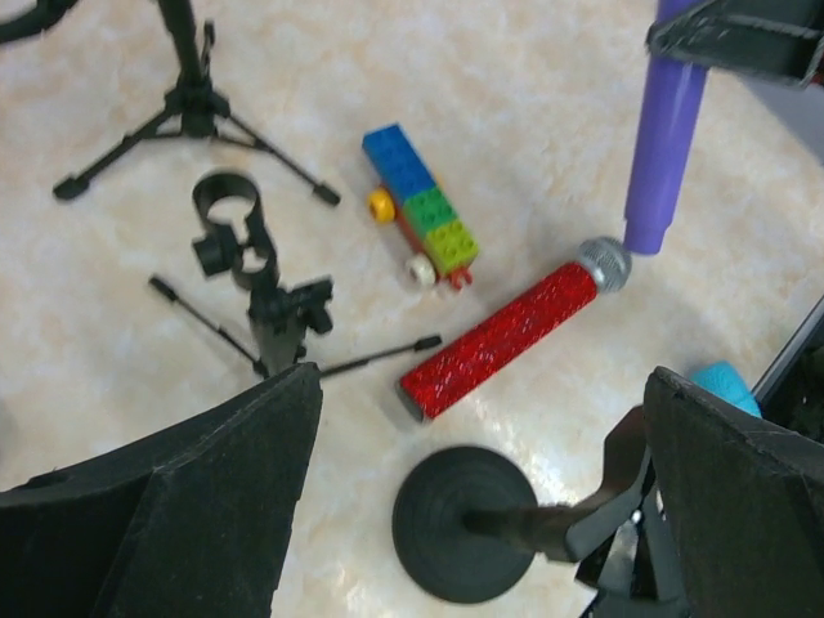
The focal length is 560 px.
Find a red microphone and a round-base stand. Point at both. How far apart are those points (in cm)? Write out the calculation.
Red microphone: at (511, 337), depth ≈ 43.5 cm
Round-base stand: at (456, 527), depth ≈ 39.7 cm
Difference across the image ≈ 14.0 cm
Depth difference = 43.5 − 39.7 = 3.8 cm
Total distance = √(difference across the image² + depth difference²) = √(14.0² + 3.8²) = 14.5 cm
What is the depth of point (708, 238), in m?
0.573
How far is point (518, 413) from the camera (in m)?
0.451
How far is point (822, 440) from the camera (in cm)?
51.5
